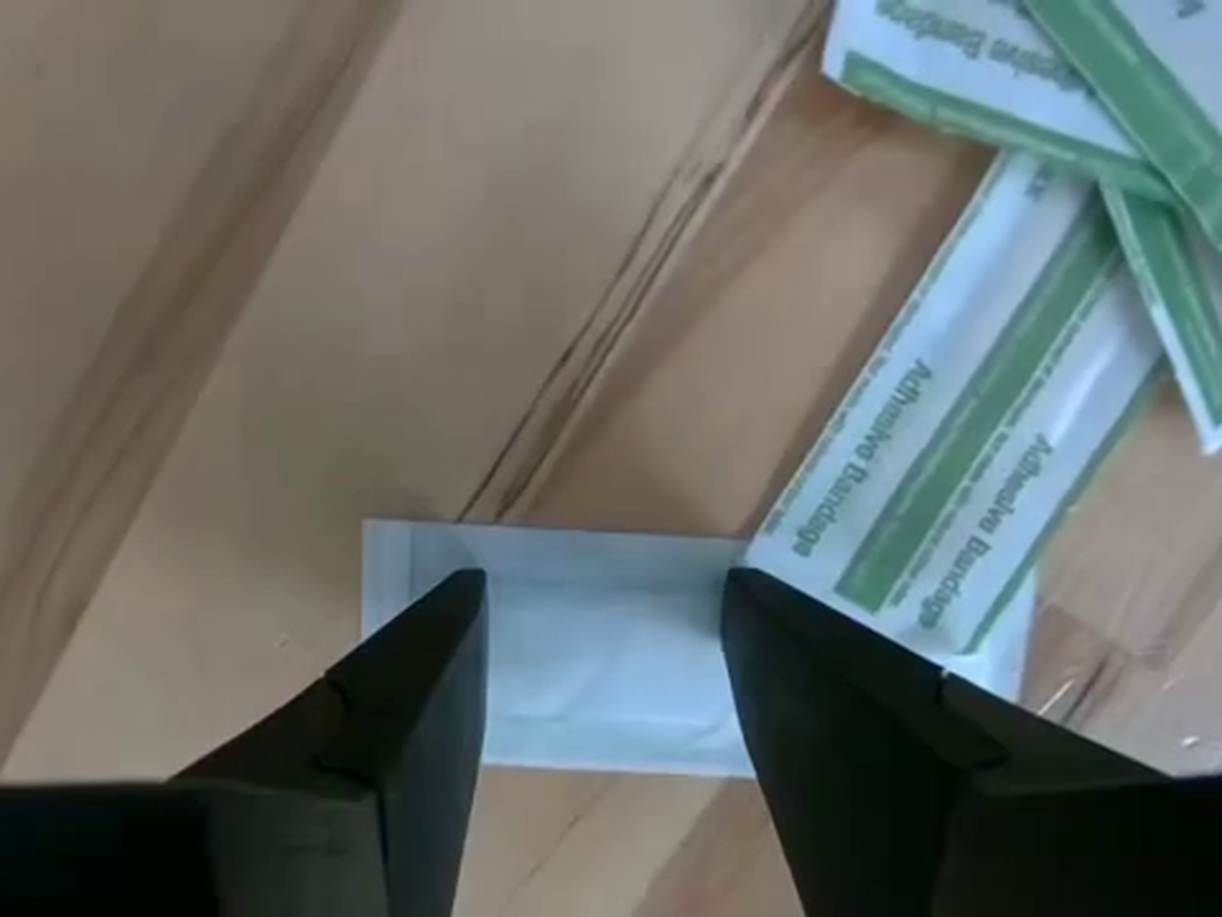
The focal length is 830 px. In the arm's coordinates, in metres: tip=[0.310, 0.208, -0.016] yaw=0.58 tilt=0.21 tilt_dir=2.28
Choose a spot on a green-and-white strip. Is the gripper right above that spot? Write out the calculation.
Green-and-white strip: pixel (933, 485)
Going straight down, the gripper lands at: (617, 594)
Error right in the picture ≈ 0.044 m
Error up in the picture ≈ 0.014 m
Picture right, in the arm's axes = (cos(yaw), sin(yaw)) = (cos(0.58), sin(0.58)) = (0.836, 0.548)
Picture up, in the arm's axes = (-sin(yaw), cos(yaw)) = (-0.548, 0.836)
Move = error right · picture right + error up · picture up = 0.044 · (0.836, 0.548) + 0.014 · (-0.548, 0.836) = (0.029, 0.036) m
New position = tip + move = (0.310, 0.208) + (0.029, 0.036) = (0.339, 0.244) m
Length of the move = √(0.029² + 0.036²) = 0.046 m
Lined up (within 0.02 m)? 0.046 ≥ 0.02, so no
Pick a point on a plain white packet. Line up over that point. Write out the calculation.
Plain white packet: pixel (576, 668)
Going straight down, the gripper lands at: (617, 594)
Error right in the picture ≈ -0.006 m
Error up in the picture ≈ -0.011 m
Picture right, in the arm's axes = (cos(yaw), sin(yaw)) = (cos(0.58), sin(0.58)) = (0.836, 0.548)
Picture up, in the arm's axes = (-sin(yaw), cos(yaw)) = (-0.548, 0.836)
Move = error right · picture right + error up · picture up = -0.006 · (0.836, 0.548) + (-0.011) · (-0.548, 0.836) = (0.001, -0.012) m
New position = tip + move = (0.310, 0.208) + (0.001, -0.012) = (0.311, 0.196) m
Length of the move = √(0.001² + (-0.012)²) = 0.012 m
Already lined up (within 0.02 m)? 0.012 < 0.02, so yes
